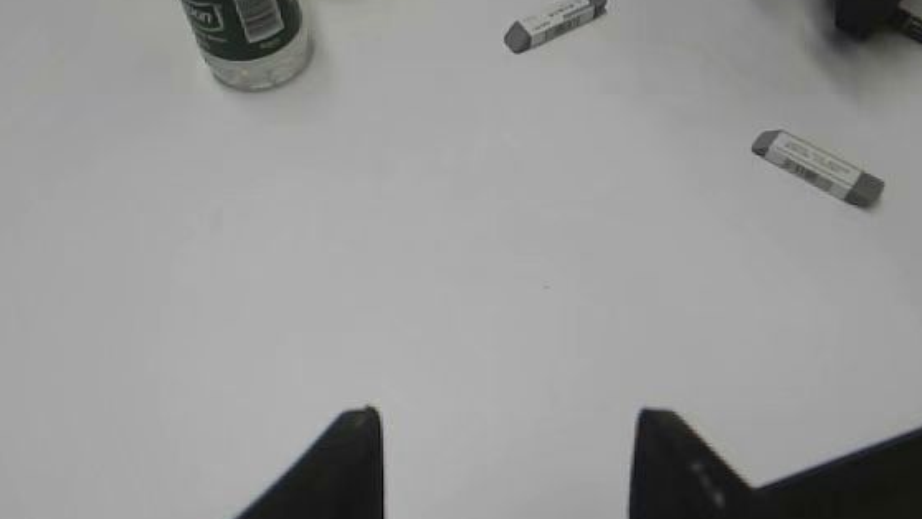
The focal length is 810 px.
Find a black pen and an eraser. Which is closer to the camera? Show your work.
Black pen: at (907, 23), depth: about 47.3 cm
Eraser: at (797, 156), depth: about 41.6 cm
Compare the depths: 41.6 < 47.3
Closer to the camera: eraser
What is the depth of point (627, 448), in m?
0.344
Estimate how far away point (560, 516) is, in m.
0.329
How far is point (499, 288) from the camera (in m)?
0.386
